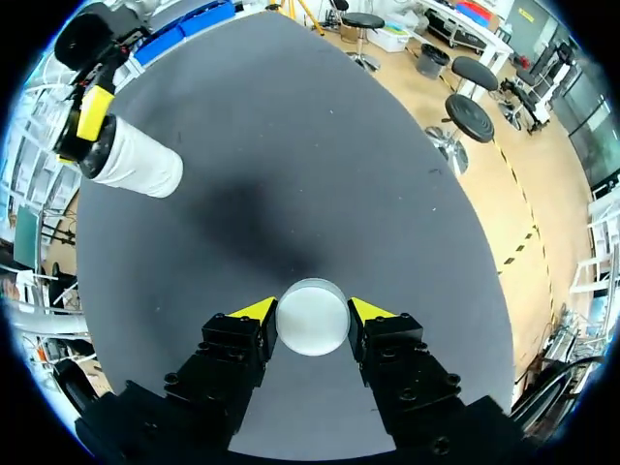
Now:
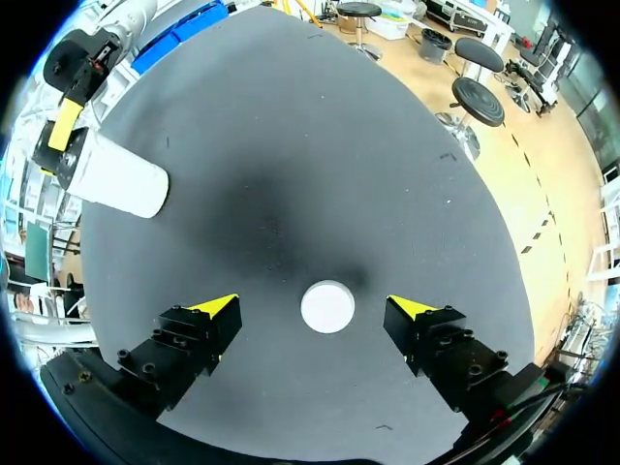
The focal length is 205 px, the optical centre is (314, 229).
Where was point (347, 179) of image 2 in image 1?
[339, 187]
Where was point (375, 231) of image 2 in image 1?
[362, 235]
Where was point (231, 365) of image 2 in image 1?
hidden
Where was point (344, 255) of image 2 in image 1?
[332, 256]
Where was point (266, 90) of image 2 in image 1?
[268, 95]
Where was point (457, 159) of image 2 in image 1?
[443, 174]
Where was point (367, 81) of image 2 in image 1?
[365, 95]
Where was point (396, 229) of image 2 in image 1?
[382, 235]
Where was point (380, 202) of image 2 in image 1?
[368, 210]
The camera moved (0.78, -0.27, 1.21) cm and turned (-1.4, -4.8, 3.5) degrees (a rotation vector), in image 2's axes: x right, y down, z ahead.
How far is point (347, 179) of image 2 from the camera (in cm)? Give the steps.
In image 1: (339, 187)
Lens distortion: small
Corrected for the turn = (339, 187) rotated by (1.4, 4.8, -3.5) degrees = (354, 179)
Disparity in x = 354 − 347 = 7 px, too small to triangulate
Estimated depth ≈ 16.8 cm
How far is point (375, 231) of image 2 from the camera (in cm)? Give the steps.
In image 1: (362, 235)
Lens distortion: small
Corrected for the turn = (362, 235) rotated by (1.4, 4.8, -3.5) degrees = (381, 227)
Disparity in x = 381 − 375 = 6 px, too small to triangulate
Estimated depth ≈ 15.7 cm
